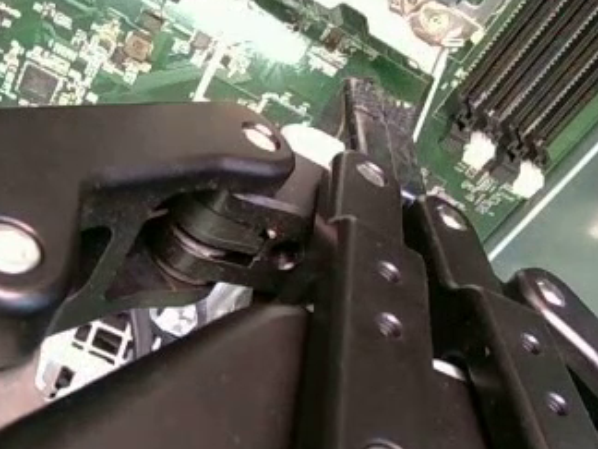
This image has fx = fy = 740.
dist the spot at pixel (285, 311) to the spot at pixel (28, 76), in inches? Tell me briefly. The distance separating the spot at pixel (285, 311) and the spot at pixel (28, 76) is roughly 7.2in.
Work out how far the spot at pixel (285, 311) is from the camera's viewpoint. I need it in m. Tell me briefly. Seen from the camera, the spot at pixel (285, 311) lies at a depth of 0.093m.
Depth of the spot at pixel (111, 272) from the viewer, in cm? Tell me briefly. Along the camera's viewing axis, the spot at pixel (111, 272) is 10.6cm out.
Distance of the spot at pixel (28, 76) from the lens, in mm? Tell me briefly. From the lens, the spot at pixel (28, 76) is about 243mm away.
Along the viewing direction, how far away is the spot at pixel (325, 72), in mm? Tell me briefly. The distance between the lens and the spot at pixel (325, 72) is 238mm.
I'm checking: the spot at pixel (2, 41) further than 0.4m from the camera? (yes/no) No.
